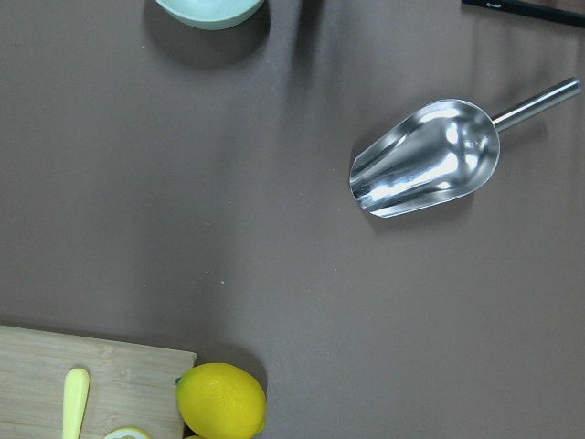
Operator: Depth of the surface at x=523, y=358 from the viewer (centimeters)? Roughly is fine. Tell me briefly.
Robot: The z-distance from the camera to the surface at x=523, y=358 is 45 cm.
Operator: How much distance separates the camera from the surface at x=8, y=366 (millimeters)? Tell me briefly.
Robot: The estimated depth of the surface at x=8, y=366 from the camera is 408 mm.
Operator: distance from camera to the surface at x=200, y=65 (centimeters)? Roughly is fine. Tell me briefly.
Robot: The surface at x=200, y=65 has a depth from the camera of 45 cm.
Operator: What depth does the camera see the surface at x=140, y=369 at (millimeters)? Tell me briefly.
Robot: The estimated depth of the surface at x=140, y=369 from the camera is 413 mm.
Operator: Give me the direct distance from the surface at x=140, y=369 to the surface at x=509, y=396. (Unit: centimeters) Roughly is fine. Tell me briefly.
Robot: The Euclidean distance from the surface at x=140, y=369 to the surface at x=509, y=396 measures 38 cm.
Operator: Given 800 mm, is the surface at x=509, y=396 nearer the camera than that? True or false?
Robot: True.
